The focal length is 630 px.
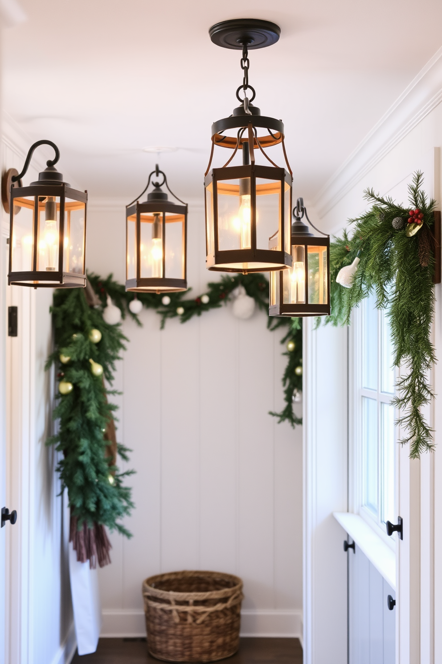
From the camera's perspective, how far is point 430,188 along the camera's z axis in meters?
1.85

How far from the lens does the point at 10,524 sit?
2.72 metres

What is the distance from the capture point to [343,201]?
10.2 ft

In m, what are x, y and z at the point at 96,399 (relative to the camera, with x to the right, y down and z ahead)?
(-0.64, 0.35, 3.27)

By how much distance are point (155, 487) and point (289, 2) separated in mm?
2984

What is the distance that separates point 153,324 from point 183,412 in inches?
22.2

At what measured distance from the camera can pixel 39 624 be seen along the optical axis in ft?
9.71

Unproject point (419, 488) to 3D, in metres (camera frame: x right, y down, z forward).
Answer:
(0.61, 0.48, 1.95)

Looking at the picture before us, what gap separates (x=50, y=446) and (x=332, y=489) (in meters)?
1.49

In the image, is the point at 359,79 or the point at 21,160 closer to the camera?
the point at 359,79

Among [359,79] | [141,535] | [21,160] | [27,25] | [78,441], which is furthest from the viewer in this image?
[141,535]

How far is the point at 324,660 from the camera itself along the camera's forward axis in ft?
10.8

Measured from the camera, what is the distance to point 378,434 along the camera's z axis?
2.87 meters

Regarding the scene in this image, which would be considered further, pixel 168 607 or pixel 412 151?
pixel 168 607

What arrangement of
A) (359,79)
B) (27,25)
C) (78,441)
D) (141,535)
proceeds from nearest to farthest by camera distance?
1. (27,25)
2. (359,79)
3. (78,441)
4. (141,535)

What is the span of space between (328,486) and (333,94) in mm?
2080

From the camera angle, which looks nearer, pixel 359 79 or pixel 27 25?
pixel 27 25

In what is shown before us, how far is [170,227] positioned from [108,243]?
1895mm

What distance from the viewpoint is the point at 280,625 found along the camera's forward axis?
3855mm

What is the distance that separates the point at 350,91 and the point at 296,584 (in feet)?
9.64

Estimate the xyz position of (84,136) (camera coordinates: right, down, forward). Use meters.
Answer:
(-0.54, -0.78, 2.53)

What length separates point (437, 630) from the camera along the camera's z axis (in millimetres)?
1808

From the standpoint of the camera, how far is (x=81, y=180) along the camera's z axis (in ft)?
10.9
